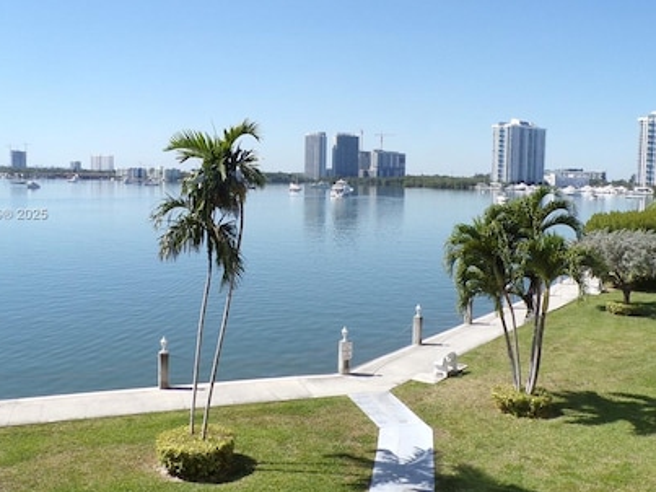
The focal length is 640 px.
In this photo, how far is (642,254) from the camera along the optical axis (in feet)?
94.5

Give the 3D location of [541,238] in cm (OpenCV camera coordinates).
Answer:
(520, -18, 1532)

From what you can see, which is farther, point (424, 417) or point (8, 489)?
point (424, 417)

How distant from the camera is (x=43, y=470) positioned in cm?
1192

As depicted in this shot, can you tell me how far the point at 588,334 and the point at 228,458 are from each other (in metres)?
17.9

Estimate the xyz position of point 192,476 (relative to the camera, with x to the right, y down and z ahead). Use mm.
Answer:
(-2338, 4000, 11475)

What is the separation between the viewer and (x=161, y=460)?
11826 millimetres

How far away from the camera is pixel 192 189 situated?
37.9 ft

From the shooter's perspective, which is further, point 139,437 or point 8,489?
point 139,437

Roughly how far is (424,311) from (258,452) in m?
24.1

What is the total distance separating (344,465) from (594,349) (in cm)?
1383

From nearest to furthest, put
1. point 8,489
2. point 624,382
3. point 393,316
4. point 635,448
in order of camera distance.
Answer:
point 8,489 → point 635,448 → point 624,382 → point 393,316

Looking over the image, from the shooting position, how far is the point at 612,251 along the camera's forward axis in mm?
29334

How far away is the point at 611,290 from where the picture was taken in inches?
1406

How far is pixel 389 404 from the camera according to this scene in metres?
16.3

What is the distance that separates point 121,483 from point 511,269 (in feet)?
32.0

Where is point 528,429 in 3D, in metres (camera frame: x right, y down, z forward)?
(4.54, 4.13, 14.45)

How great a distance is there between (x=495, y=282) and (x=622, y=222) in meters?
27.1

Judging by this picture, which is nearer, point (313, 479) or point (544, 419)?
point (313, 479)

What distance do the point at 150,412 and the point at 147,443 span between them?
7.84ft

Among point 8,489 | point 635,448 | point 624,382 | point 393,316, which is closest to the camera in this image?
point 8,489

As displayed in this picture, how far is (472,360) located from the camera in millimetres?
21136

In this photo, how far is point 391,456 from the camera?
1288cm
